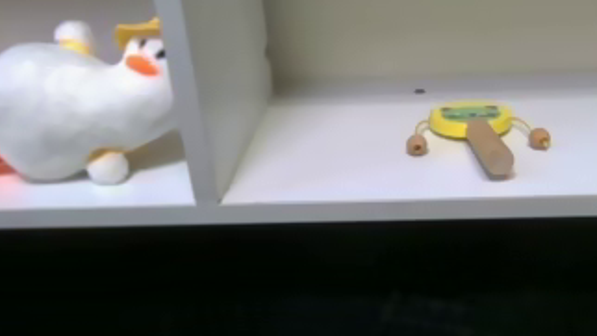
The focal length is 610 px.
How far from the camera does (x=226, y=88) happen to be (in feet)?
1.125

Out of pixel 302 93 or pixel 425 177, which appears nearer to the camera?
pixel 425 177

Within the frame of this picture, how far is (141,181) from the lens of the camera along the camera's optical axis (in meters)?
0.352

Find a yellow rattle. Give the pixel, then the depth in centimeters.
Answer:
[477,128], 34.9 centimeters

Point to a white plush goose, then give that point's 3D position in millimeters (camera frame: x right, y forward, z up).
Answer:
(67, 106), at (-119, 333, 31)

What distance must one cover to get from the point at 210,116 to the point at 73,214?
9.4 cm

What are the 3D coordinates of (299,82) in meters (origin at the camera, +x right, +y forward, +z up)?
(0.002, 0.491, 0.066)

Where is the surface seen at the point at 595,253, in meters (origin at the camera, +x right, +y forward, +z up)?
(0.199, 0.386, -0.057)

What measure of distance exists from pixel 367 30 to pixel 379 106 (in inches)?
2.95

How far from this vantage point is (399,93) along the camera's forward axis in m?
0.453

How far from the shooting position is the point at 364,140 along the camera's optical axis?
380 mm

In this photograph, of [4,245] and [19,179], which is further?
[4,245]

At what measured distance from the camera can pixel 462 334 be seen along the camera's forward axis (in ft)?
1.093

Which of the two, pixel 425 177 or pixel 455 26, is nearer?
pixel 425 177

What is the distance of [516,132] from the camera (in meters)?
0.370

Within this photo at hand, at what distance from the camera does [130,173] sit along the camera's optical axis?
1.181ft

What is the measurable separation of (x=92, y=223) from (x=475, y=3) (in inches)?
12.27

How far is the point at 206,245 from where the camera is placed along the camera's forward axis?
1.473ft

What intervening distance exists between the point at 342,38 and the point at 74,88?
0.215 metres
